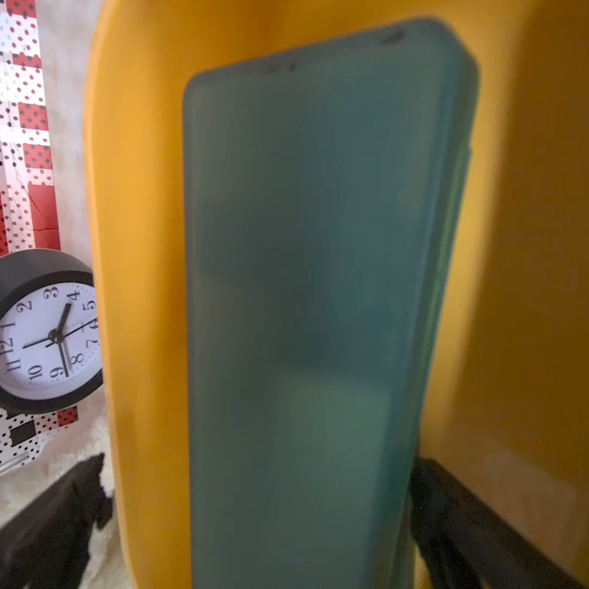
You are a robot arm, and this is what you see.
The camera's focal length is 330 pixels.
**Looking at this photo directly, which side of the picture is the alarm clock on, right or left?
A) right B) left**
B

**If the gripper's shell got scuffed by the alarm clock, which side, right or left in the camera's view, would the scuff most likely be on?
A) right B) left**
B

